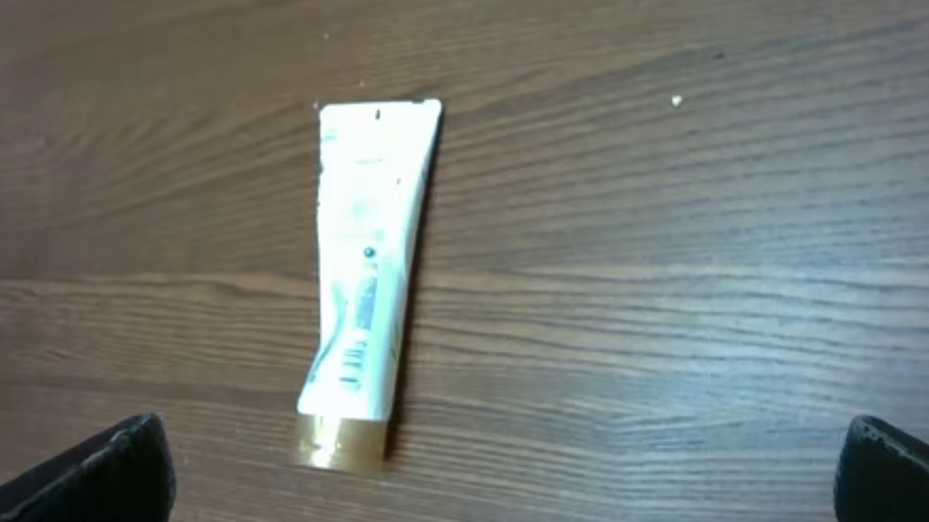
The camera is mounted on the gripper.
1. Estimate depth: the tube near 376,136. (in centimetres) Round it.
~42 centimetres.
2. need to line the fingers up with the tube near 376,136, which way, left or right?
Left.
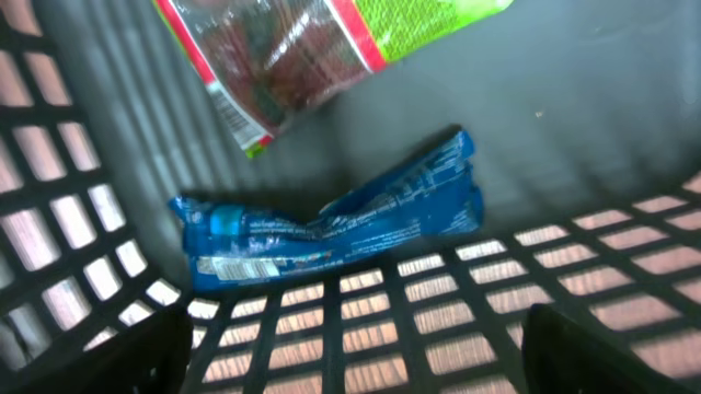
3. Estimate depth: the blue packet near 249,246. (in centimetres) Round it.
~19 centimetres.
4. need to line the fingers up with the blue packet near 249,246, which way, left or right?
Left.
